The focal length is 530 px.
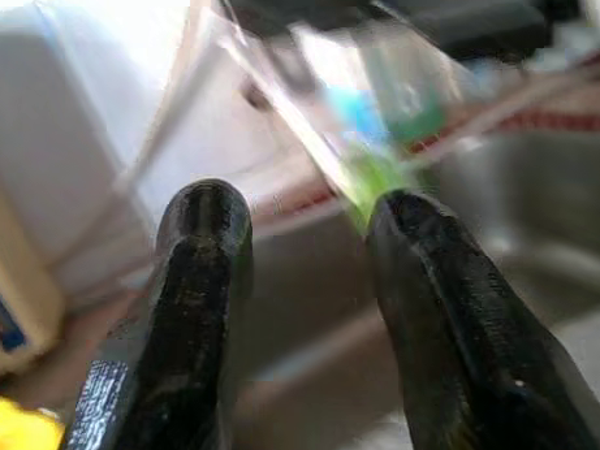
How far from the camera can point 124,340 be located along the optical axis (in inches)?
2.37

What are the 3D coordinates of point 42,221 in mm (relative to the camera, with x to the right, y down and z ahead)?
(-261, -3, 520)

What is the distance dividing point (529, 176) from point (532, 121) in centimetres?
5.4

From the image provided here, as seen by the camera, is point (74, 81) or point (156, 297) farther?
point (74, 81)

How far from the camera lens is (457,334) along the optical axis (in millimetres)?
64

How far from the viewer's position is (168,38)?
1.731ft

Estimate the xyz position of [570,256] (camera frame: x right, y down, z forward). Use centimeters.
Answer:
(26.1, 3.0, 52.0)

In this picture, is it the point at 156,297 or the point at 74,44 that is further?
the point at 74,44

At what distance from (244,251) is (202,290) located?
2.1 centimetres

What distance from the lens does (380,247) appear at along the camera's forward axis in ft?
0.31

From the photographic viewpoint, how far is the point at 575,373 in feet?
0.21

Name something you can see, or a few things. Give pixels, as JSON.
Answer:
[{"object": "brush", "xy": [366, 169]}]

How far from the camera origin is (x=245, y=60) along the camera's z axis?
1.799 ft

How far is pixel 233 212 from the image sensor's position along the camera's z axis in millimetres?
92

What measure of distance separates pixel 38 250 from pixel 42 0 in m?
0.25

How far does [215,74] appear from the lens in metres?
0.55

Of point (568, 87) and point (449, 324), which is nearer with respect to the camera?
point (449, 324)

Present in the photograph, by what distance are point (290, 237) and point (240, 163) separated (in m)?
0.12
